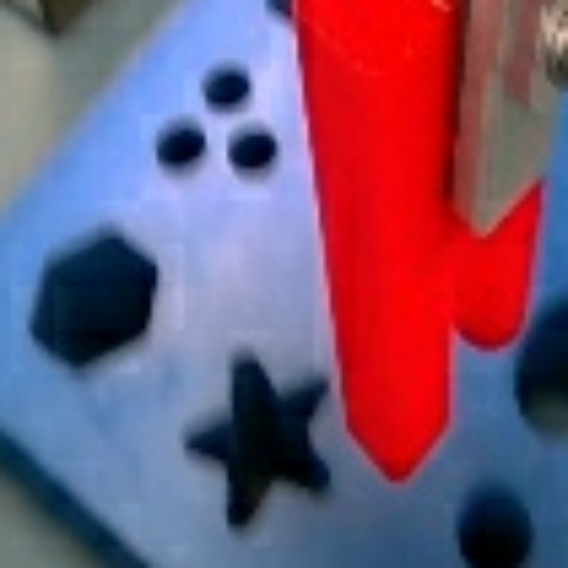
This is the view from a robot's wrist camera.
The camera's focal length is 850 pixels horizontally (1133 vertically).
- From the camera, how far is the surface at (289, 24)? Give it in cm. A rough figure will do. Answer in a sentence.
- In camera coordinates, the surface at (289, 24) has a depth of 35cm.
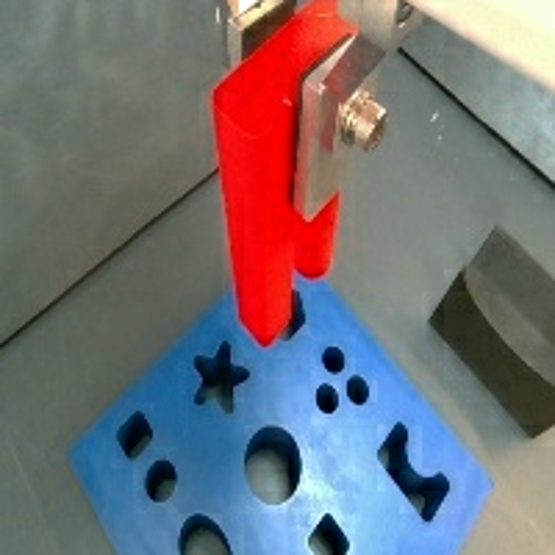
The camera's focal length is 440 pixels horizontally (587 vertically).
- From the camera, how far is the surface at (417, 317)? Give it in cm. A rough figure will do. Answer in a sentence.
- In camera coordinates, the surface at (417, 317) has a depth of 45cm.
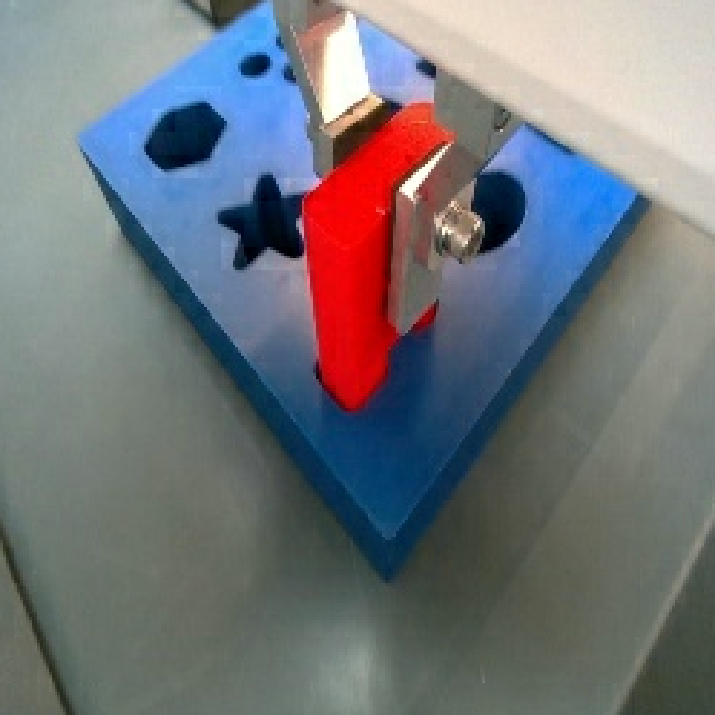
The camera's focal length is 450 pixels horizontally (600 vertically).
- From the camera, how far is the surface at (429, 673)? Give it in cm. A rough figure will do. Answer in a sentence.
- In camera coordinates, the surface at (429, 673) has a depth of 18cm.
